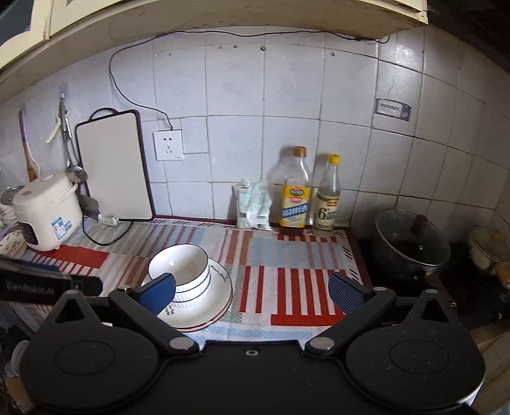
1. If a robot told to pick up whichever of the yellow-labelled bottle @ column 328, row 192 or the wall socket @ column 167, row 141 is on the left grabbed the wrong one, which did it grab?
the yellow-labelled bottle
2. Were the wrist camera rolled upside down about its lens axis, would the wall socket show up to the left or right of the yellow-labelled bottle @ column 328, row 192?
right
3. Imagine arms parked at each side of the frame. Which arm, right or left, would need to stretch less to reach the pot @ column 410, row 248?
right
